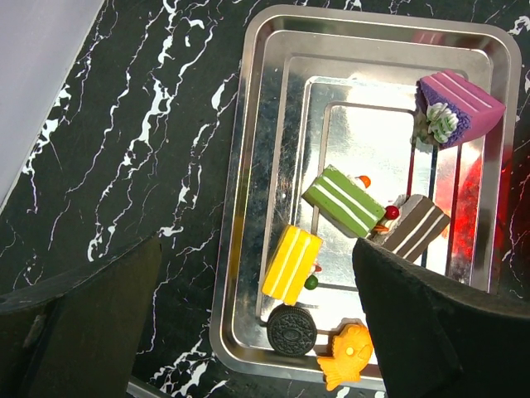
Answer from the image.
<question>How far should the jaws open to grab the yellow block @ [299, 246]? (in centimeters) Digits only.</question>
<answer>3.3</answer>
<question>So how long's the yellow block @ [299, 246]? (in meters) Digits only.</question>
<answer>0.063</answer>
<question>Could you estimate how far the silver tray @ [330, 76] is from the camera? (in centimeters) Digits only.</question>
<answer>31.3</answer>
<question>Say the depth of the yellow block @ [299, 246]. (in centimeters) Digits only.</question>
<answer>27.9</answer>
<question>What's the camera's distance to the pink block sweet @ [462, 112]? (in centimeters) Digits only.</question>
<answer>26.4</answer>
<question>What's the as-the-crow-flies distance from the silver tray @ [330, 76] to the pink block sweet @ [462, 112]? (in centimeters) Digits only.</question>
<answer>12.0</answer>
